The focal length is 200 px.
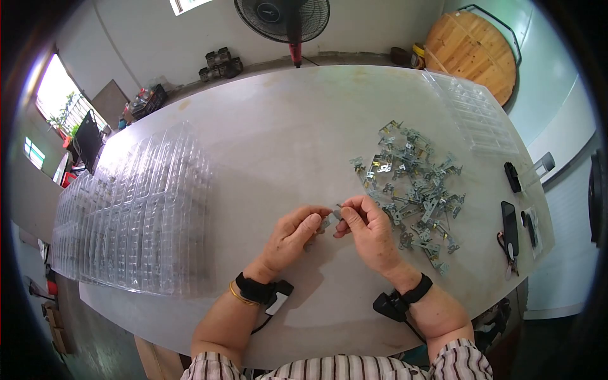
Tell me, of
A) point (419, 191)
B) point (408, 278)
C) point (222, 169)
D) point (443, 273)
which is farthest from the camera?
point (222, 169)

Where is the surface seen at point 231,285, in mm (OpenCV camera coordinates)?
(-136, 158, 307)

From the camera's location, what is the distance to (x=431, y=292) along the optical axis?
255 millimetres

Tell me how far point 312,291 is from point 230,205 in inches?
10.43

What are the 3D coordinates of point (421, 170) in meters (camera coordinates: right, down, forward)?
(0.286, -0.067, 0.428)

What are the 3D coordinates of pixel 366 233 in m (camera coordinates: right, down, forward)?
(0.091, 0.056, 0.290)

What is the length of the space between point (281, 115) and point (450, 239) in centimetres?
55.9

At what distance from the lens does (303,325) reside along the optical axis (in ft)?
1.056

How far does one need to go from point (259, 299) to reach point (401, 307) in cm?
25.2

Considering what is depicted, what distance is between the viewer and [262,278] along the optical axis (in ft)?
1.003

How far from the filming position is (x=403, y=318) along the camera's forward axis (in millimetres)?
276

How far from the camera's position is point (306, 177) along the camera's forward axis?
443mm

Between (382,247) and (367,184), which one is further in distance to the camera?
(367,184)

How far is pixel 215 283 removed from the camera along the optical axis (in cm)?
35.9

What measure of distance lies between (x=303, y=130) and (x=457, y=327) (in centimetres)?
58.7

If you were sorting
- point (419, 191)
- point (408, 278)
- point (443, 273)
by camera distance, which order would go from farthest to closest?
point (419, 191), point (443, 273), point (408, 278)

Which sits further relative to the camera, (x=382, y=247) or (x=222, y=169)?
(x=222, y=169)

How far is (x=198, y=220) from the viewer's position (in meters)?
0.359

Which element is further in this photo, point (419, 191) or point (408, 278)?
point (419, 191)

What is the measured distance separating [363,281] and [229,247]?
0.292 m

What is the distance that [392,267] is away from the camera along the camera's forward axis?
0.267 meters

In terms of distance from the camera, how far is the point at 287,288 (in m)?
0.321

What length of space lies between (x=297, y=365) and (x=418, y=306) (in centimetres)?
22.4
